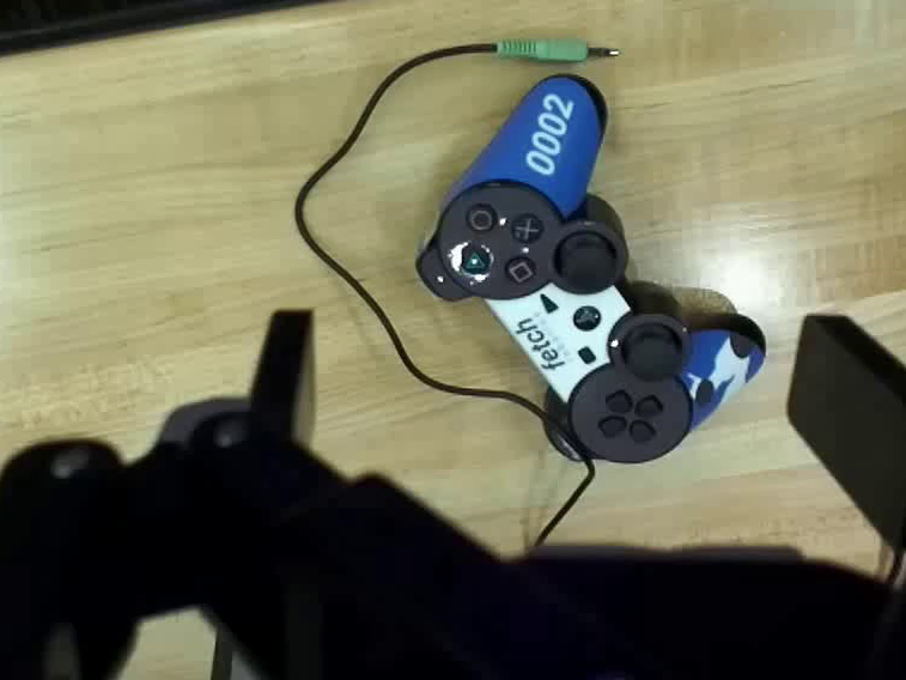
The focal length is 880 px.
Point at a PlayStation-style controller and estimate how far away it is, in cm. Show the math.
Pixel: (642, 360)
Endpoints: (480, 155), (719, 403)
Span in the image = sqrt((719 - 480)^2 + (403 - 155)^2) = 344 px
Actual span: about 13.9 cm
Depth = focal length * actual span / span in the image = 880 * 13.9 / 344 = 35.6 cm
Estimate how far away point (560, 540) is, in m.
0.414
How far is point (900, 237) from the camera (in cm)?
37.2
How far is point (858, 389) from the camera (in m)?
0.138
